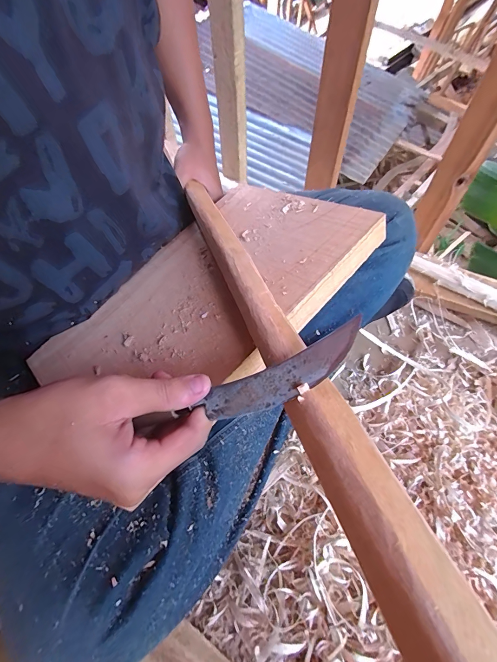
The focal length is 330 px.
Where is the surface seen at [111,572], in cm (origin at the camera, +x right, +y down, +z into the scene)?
(-9.5, 16.8, 23.3)

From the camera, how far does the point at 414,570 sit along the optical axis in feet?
0.415

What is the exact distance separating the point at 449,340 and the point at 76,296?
1.700 feet

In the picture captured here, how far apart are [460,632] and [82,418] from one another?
0.177m

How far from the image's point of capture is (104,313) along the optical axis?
1.155 ft

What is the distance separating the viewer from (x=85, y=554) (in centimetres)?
23.5

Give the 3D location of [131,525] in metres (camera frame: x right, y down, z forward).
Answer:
(-0.088, 0.147, 0.253)

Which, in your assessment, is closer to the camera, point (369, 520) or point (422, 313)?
point (369, 520)

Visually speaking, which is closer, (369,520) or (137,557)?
(369,520)

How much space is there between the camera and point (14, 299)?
0.882 feet

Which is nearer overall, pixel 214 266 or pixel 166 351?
pixel 166 351

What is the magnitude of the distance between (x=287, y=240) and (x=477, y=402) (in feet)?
1.126

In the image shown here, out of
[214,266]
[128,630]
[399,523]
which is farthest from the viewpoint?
[214,266]

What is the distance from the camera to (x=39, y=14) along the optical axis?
0.174 meters

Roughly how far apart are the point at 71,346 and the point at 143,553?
0.200m

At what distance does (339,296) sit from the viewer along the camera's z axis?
1.210 ft

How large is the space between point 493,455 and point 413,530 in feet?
1.226

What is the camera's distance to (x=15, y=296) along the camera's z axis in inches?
10.55

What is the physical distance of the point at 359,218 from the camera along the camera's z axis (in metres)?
0.317

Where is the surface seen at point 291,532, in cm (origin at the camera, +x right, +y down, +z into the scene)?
(5.0, 23.7, 39.4)

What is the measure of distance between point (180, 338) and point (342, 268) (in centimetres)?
15.7

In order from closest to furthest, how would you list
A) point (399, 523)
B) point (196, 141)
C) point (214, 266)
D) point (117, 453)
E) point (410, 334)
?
point (399, 523)
point (117, 453)
point (214, 266)
point (196, 141)
point (410, 334)

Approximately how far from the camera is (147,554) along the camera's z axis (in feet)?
0.779
